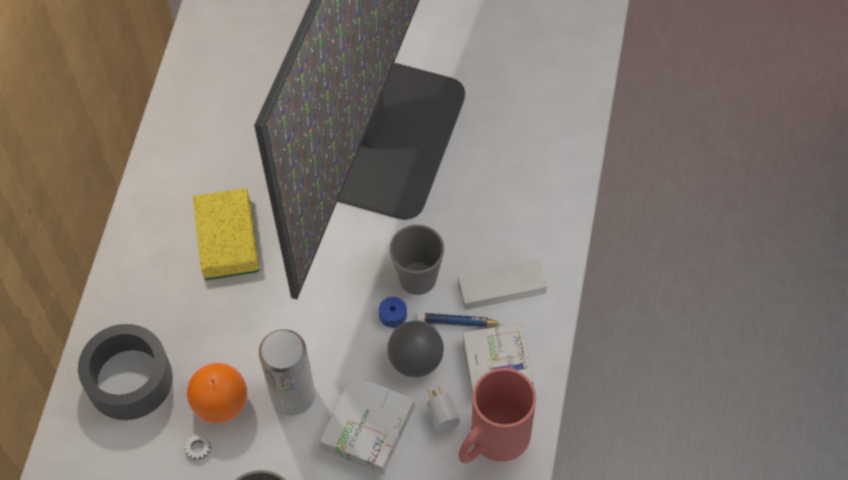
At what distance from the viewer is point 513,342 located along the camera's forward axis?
5.679ft

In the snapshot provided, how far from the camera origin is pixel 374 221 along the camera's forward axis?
184.2cm

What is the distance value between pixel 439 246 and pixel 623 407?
2.537ft

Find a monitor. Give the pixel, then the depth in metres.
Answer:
[335, 121], 1.618 metres

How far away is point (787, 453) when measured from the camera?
236.5 cm

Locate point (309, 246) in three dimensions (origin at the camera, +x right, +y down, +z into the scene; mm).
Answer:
(-129, 7, 1661)

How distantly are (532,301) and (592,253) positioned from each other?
30.41 inches

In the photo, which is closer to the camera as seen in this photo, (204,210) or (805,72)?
(204,210)

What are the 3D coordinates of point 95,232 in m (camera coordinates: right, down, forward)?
(-0.532, -0.012, 2.381)

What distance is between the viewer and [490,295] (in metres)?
1.770

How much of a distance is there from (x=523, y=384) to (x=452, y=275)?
0.218 m

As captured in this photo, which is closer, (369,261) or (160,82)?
(369,261)

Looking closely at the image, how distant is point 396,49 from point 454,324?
1.142ft

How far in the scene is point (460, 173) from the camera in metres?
1.873

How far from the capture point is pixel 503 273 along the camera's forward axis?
5.851 ft

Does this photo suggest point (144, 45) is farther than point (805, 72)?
No

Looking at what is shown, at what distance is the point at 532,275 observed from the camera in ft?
5.845

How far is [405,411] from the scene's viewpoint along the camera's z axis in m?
1.693

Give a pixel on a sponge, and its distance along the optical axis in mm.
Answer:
(225, 234), 1800 mm
